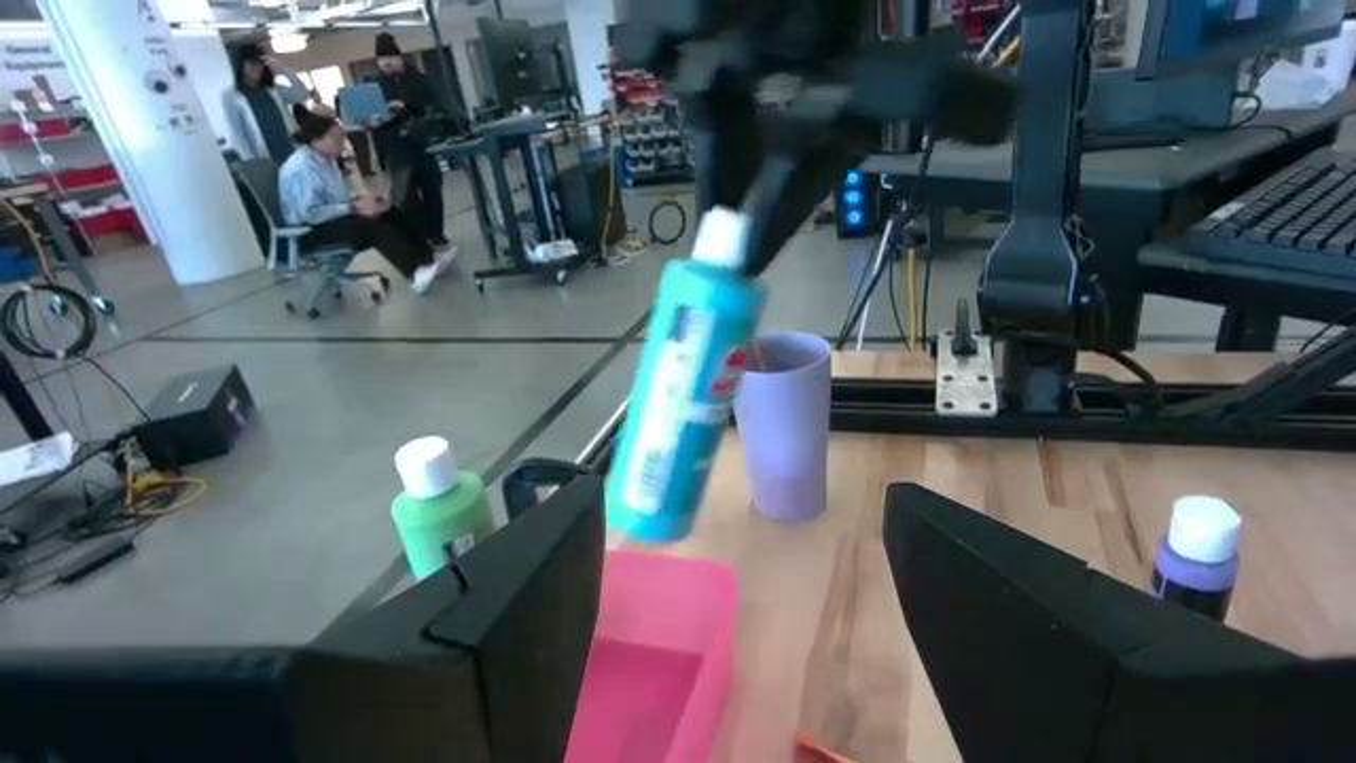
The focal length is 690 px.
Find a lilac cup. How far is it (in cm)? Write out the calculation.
Pixel: (784, 424)
Edge pixels: (777, 519), (785, 331)
Span in pixels = sqrt((785 - 777)^2 + (519 - 331)^2) = 188 px
Real span ≈ 14.5 cm
Depth = focal length * real span / span in pixels = 690 * 14.5 / 188 = 53.2 cm
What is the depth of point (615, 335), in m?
3.34
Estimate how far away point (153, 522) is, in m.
2.33
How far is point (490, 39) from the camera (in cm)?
393.5
